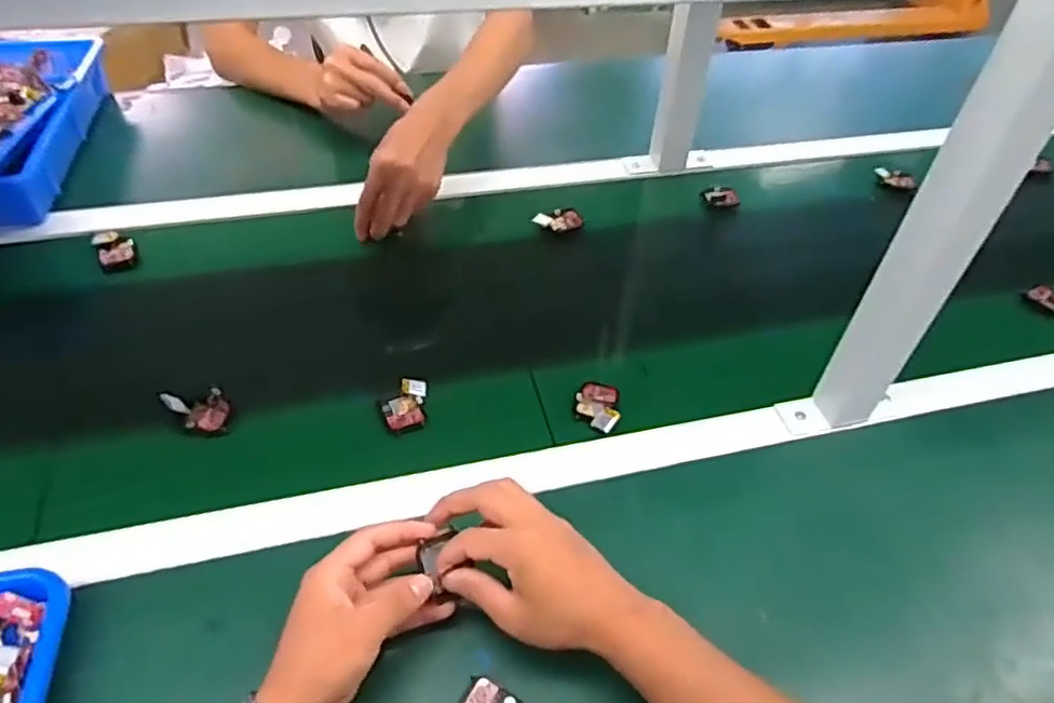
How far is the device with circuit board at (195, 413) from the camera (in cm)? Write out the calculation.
Edges: (163, 406), (230, 400)
Physical size ≈ 5.8 cm
Size in the image = √((230 - 163)² + (406 - 400)²) = 67 px
Focal length ≈ 700 px
Distance from the camera = focal length × physical size / size in the image = 700 × 5.8 / 67 = 60.6 cm
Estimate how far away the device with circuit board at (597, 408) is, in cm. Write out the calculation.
Edges: (598, 382), (598, 433)
Physical size ≈ 4.7 cm
Size in the image = 433 - 382 = 51 px
Distance from the camera = focal length × physical size / size in the image = 700 × 4.7 / 51 = 64.5 cm
